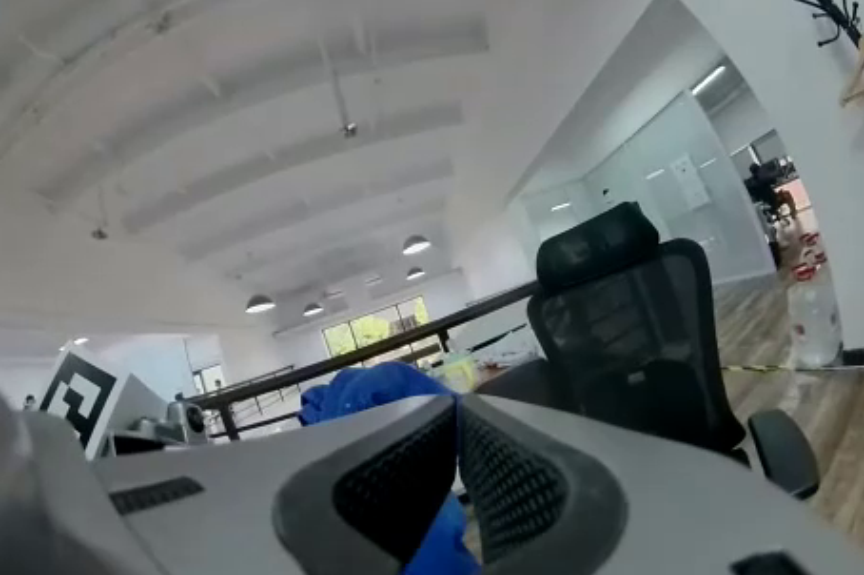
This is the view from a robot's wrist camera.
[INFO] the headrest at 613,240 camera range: 73.7 centimetres
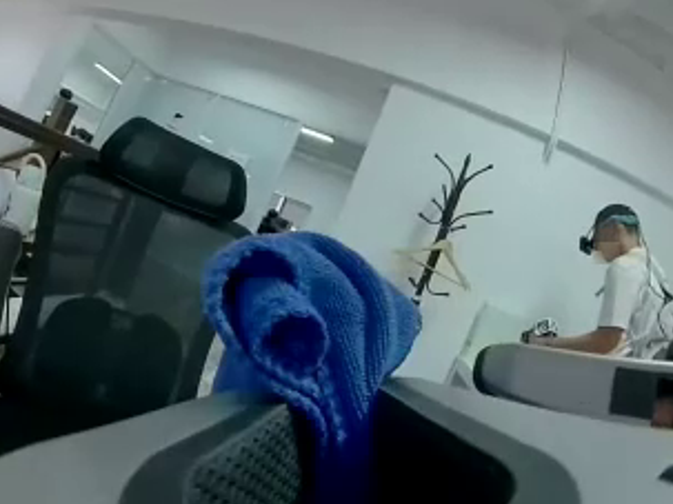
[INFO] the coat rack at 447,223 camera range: 159.6 centimetres
